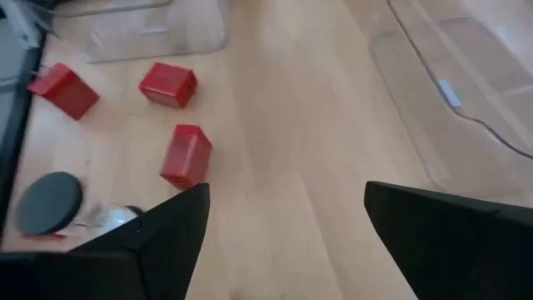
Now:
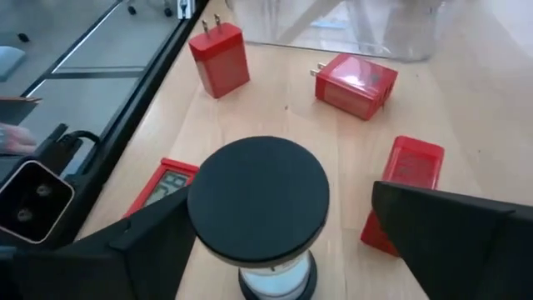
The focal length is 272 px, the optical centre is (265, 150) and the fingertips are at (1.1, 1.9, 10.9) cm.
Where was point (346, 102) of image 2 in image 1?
[165, 100]
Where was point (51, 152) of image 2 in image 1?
out of view
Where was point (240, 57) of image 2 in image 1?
[81, 86]
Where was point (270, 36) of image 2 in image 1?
[107, 54]
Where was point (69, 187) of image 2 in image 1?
out of view
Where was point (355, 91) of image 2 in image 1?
[164, 92]
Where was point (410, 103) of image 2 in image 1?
[211, 86]
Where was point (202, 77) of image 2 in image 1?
[58, 108]
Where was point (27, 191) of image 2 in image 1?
out of view
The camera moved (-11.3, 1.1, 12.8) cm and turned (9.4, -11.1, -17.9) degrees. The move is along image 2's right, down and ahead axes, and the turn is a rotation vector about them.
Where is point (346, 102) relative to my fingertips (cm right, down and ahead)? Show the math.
Same point in image 1: (165, 100)
Lens distortion: small
Corrected for the turn = (165, 100) rotated by (-9.4, 11.1, 17.9) degrees = (234, 127)
Shift in x = 234 - 346 = -112 px
Pixels from centre = 234 - 265 = -31 px
Depth = (focal length * move right - pixels from centre * move ahead) / shift = (272 * (-11.3) - (-31) * 12.8) / (-112) = (-3073.6 - (-396.8)) / (-112) = -2676.8 / (-112) = 23.9 cm
Right of the camera ~ 7.2 cm
Down from the camera ~ -4.1 cm
From the fingertips = (right, down, depth) - fingertips = (7.2, -4.1, 23.9) - (1.1, 1.9, 10.9) = (6.1, -6.0, 13.0) cm
Between the fingers? no
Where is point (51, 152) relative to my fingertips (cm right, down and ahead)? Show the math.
Same point in image 1: out of view, so can't triangulate
Depth ~ 19.4 cm
Right of the camera ~ -15.5 cm
Down from the camera ~ 0.2 cm
From the fingertips = (right, down, depth) - fingertips = (-15.5, 0.2, 19.4) - (1.1, 1.9, 10.9) = (-16.6, -1.7, 8.5) cm
Between the fingers? no
